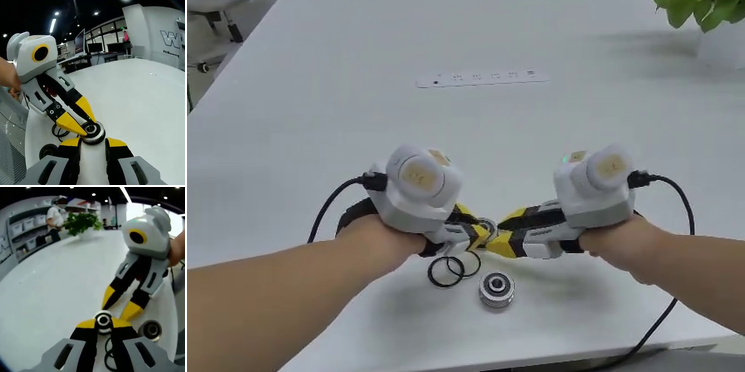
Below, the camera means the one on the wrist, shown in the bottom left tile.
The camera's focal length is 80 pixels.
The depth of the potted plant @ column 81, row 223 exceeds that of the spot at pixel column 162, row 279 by 482 millimeters.
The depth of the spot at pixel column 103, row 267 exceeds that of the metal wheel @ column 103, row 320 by 170 millimeters.
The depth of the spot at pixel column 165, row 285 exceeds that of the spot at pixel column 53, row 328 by 40 millimeters.
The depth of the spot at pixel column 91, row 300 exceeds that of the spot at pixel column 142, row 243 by 87 millimeters.
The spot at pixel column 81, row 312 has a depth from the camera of 158 millimeters.
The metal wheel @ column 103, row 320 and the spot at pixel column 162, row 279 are 107 millimeters apart.
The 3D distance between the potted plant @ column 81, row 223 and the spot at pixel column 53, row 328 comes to 710 millimeters.
